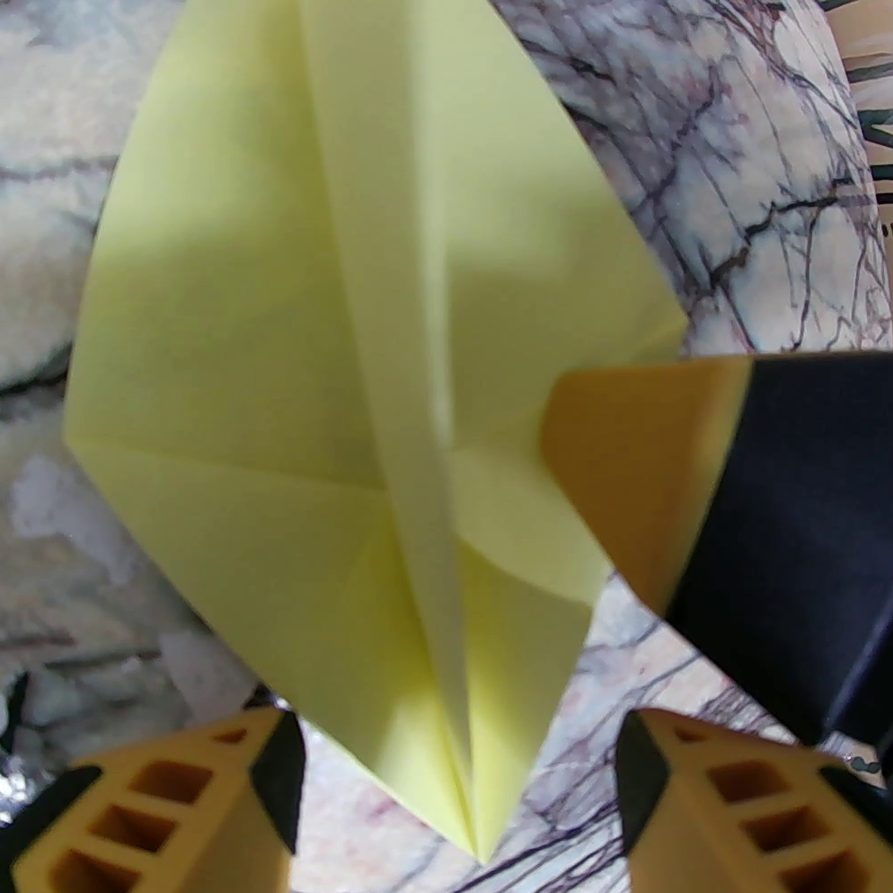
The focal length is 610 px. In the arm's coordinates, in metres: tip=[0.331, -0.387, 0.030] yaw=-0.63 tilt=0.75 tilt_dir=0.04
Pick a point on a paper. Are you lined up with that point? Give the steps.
Paper: at (360, 244)
Where the gripper would land if lowered straight down: (380, 687)
Offset right in the image: about -0.006 m
Offset up in the image: about 0.079 m
Image right, in the arm's axes = (cos(yaw), sin(yaw)) = (cos(-0.63), sin(-0.63)) = (0.808, -0.589)
Image up, in the arm's axes = (-sin(yaw), cos(yaw)) = (0.589, 0.808)
Move = offset right * image right + offset up * image up = -0.006 * (0.808, -0.589) + 0.079 * (0.589, 0.808) = (0.042, 0.067) m
New position = tip + move = (0.331, -0.387) + (0.042, 0.067) = (0.373, -0.320) m
Length of the move = sqrt(0.042^2 + 0.067^2) = 0.079 m
Lined up (within 0.02 m)? 0.079 >= 0.02, so no
